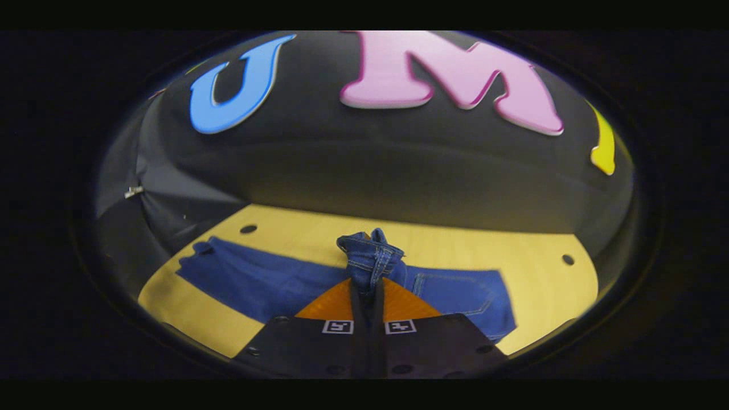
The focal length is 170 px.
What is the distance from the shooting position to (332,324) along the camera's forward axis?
0.073 meters

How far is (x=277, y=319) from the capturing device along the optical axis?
0.068 metres
